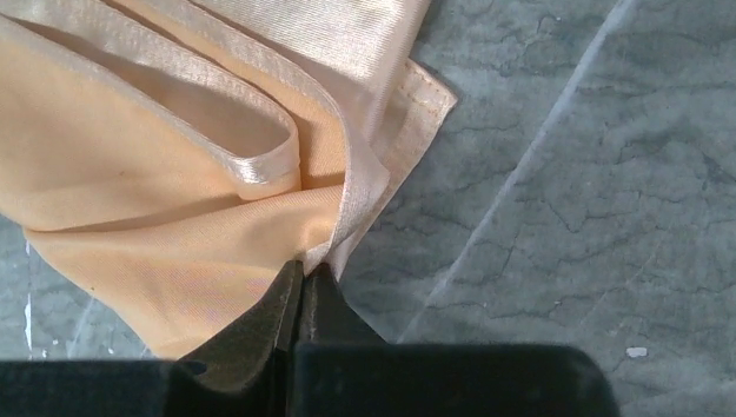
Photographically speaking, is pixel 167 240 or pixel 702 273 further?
pixel 167 240

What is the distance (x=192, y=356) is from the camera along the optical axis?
0.080 metres

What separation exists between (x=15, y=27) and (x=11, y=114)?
3.0 centimetres

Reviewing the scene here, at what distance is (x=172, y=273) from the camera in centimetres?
16.1

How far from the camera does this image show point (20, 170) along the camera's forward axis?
17.1 centimetres

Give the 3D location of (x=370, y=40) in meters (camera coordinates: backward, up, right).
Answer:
(-0.138, 0.045, 0.000)

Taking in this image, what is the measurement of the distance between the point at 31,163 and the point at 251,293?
0.306 ft

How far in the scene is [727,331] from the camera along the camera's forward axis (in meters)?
0.127

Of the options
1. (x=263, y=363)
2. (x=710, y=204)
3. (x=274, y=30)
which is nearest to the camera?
(x=263, y=363)

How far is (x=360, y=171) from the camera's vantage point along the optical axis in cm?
13.8

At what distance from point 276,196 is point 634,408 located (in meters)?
0.112

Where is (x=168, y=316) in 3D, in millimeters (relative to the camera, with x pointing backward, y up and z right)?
(-164, -36, -66)

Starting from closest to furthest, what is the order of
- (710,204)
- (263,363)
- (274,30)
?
(263,363), (710,204), (274,30)

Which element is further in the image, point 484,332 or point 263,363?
point 484,332

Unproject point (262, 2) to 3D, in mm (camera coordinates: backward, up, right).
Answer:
(-145, 59, -31)

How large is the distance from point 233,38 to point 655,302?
0.133 m

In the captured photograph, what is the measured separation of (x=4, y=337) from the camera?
8.01 inches

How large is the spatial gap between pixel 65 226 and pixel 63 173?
18 millimetres

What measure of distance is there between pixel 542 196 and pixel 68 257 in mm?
152

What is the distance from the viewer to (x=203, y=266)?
15.8 centimetres

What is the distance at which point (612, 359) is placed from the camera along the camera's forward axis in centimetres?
13.5

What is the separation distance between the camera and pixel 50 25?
0.163 m
